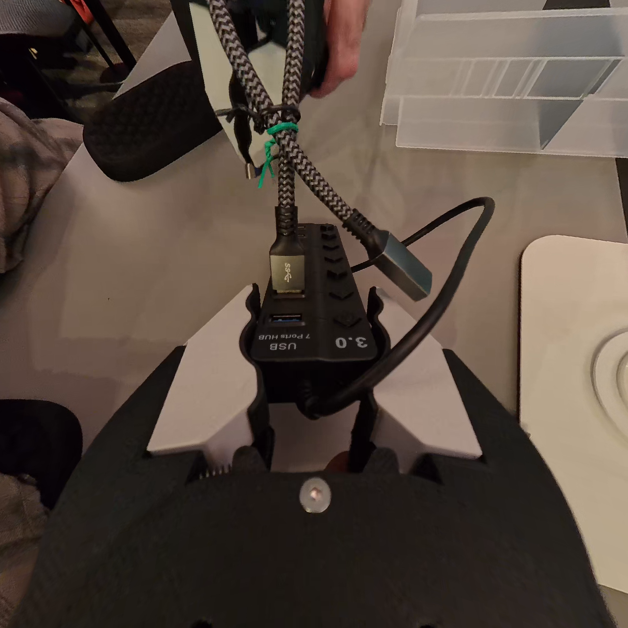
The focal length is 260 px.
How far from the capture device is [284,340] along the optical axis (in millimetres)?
95

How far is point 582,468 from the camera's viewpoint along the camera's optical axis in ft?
0.530

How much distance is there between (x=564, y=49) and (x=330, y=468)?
0.317m

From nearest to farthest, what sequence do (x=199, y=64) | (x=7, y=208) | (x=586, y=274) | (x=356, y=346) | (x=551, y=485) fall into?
(x=551, y=485) < (x=356, y=346) < (x=199, y=64) < (x=586, y=274) < (x=7, y=208)

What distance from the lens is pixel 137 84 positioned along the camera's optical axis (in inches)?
14.13

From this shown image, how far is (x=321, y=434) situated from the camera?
188 mm

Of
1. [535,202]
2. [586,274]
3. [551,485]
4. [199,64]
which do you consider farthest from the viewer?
[535,202]

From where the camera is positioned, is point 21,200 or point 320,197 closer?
point 320,197

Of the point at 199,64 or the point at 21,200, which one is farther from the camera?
the point at 21,200

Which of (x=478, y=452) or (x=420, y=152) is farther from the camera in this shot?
(x=420, y=152)

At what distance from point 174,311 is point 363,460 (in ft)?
0.645

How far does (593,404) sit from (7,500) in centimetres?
36.2

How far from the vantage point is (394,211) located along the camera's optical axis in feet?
0.807

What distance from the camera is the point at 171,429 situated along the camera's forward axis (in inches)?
2.56

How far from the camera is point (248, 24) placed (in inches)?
6.19

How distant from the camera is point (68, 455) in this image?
0.194 m

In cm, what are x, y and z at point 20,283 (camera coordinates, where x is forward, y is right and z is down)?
(26.5, -29.5, -3.1)

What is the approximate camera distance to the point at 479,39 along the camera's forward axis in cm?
17.4

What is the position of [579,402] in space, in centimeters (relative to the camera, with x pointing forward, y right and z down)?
(17.4, 17.5, 5.8)

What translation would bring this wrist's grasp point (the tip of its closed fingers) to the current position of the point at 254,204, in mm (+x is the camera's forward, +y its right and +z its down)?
(115, -61, -96)

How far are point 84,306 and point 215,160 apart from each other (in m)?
0.201

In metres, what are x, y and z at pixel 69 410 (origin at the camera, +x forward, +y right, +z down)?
(0.214, -0.198, 0.079)

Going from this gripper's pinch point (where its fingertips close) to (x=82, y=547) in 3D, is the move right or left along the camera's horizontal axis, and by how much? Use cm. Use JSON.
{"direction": "left", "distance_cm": 4.1}

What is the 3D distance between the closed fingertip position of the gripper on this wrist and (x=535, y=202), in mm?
227

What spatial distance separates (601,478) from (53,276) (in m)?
0.467

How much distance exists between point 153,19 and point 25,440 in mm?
2885

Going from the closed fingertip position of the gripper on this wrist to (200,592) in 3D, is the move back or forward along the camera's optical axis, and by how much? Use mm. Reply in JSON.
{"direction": "back", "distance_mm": 114}
